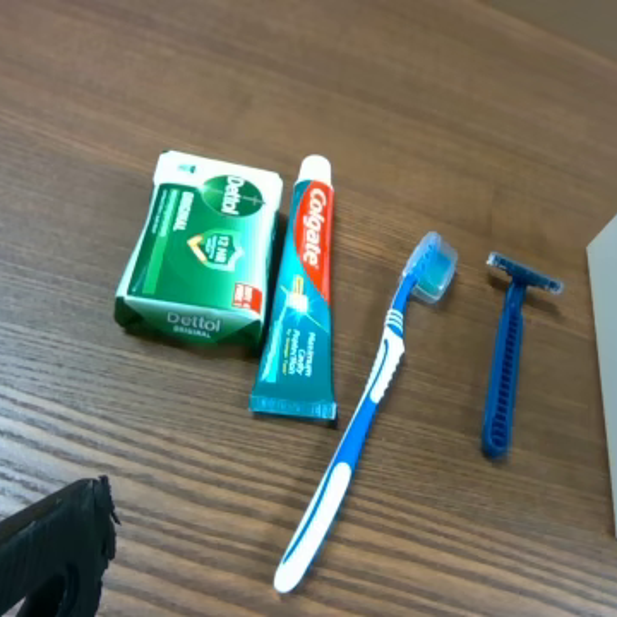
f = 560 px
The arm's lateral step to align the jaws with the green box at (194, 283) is 7.4 centimeters left.
